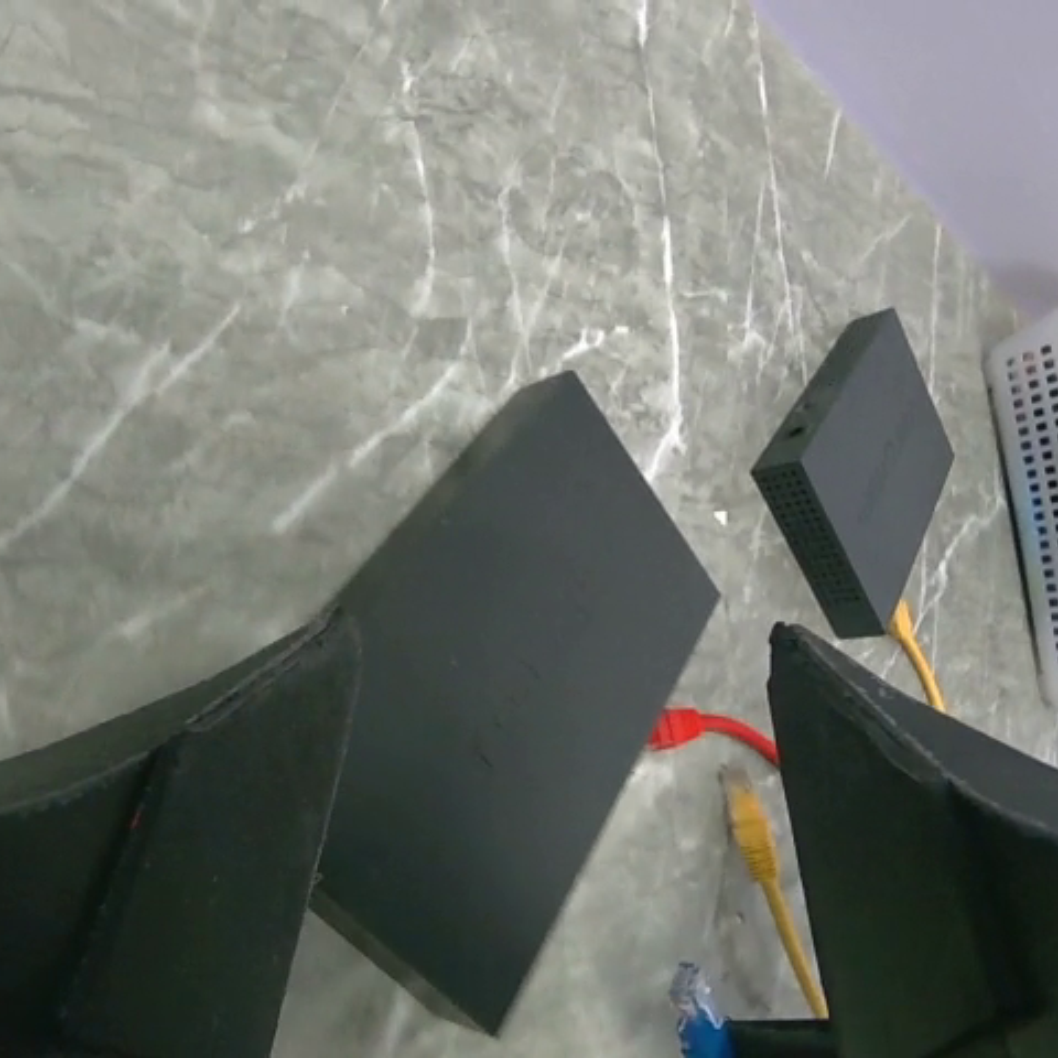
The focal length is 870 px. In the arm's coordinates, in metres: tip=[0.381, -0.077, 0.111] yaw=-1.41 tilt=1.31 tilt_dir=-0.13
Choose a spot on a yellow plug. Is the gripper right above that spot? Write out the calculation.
Yellow plug: pixel (748, 821)
Going straight down, the gripper lands at: (290, 683)
Gap right in the image ≈ 0.186 m
Gap up in the image ≈ -0.033 m
Image right, in the arm's axes = (cos(yaw), sin(yaw)) = (cos(-1.41), sin(-1.41)) = (0.160, -0.987)
Image up, in the arm's axes = (-sin(yaw), cos(yaw)) = (0.987, 0.160)
Move = gap right × image right + gap up × image up = 0.186 × (0.160, -0.987) + (-0.033) × (0.987, 0.160) = (-0.003, -0.189) m
New position = tip + move = (0.381, -0.077) + (-0.003, -0.189) = (0.378, -0.266) m
Distance to move = √((-0.003)² + (-0.189)²) = 0.189 m
Lined up (within 0.02 m)? 0.189 ≥ 0.02, so no
